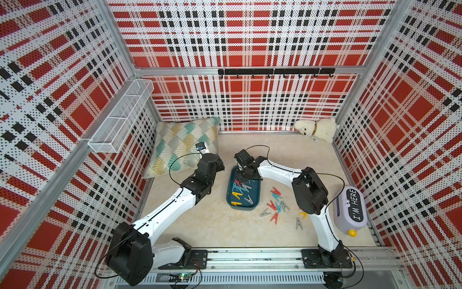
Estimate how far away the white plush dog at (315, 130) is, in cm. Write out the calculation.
Endpoints: (315, 120), (315, 141)
Actual size ≈ 14.3 cm
Size in the image = 141 − 120 = 21 px
Focal length ≈ 180 px
Depth = focal length × actual size / size in the image = 180 × 14.3 / 21 = 122.6 cm
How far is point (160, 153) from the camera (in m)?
0.941
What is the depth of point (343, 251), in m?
0.765
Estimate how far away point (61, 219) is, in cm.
55.5
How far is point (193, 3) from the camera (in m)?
0.716
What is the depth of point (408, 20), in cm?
70.4
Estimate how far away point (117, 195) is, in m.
0.807
